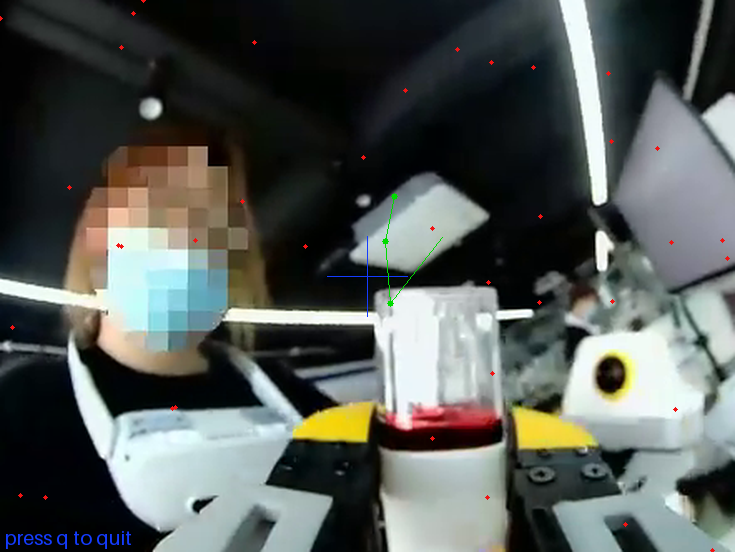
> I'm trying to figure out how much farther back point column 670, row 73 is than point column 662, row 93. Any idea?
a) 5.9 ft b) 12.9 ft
a) 5.9 ft
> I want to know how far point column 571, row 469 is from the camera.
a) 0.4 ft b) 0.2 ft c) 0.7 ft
b) 0.2 ft
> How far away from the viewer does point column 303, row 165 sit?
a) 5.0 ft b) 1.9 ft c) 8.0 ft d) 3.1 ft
c) 8.0 ft
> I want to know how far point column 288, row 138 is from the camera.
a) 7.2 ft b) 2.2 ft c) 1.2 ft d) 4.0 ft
a) 7.2 ft
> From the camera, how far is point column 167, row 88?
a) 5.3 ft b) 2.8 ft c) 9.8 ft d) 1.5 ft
a) 5.3 ft
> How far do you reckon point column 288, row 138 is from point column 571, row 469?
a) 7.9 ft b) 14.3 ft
a) 7.9 ft
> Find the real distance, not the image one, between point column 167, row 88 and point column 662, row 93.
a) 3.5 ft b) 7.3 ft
b) 7.3 ft
